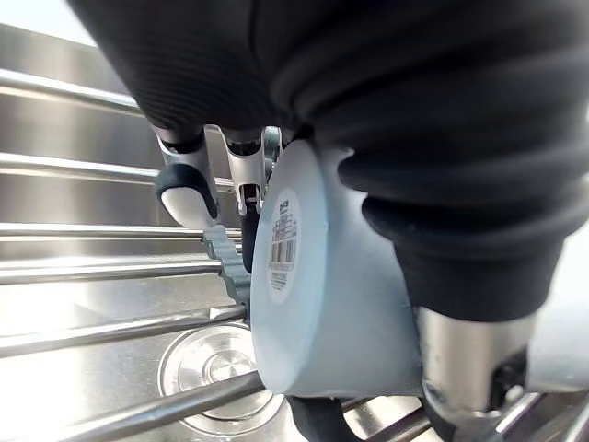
- the spot at (171, 160) distance to camera: 0.111 m
- the white label seen at (282, 240) range from camera: 0.091 m
- estimated depth of the spot at (440, 350): 0.069 m
- the spot at (393, 340) camera range: 0.074 m
- the spot at (318, 187) distance from lens: 0.071 m
- viewer distance to the spot at (167, 42): 0.057 m
- the spot at (375, 225) camera depth: 0.063 m
- depth of the spot at (416, 172): 0.049 m
